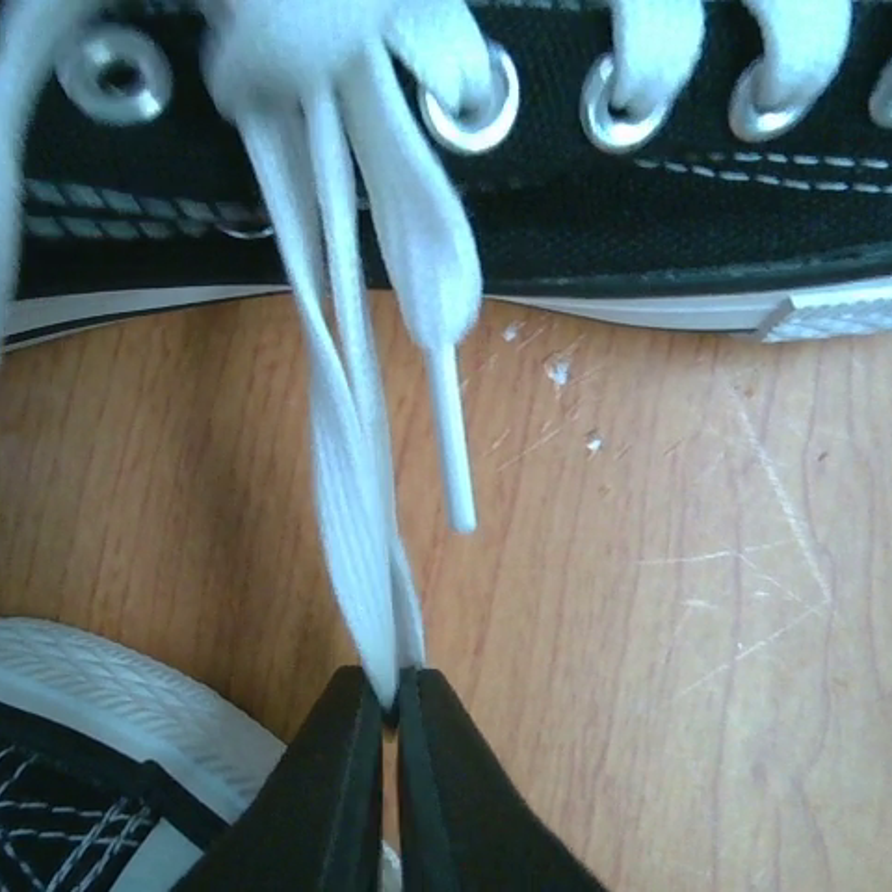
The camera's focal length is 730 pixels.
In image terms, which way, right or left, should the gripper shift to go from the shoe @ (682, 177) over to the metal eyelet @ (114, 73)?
Left
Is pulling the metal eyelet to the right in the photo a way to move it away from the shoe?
No
